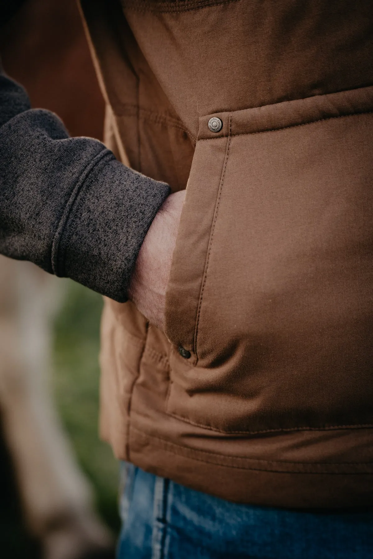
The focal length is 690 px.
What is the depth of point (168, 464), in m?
0.520
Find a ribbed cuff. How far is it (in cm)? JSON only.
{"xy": [105, 226], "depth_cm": 46.9}
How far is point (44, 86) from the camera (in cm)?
65.7
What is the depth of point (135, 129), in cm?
51.6
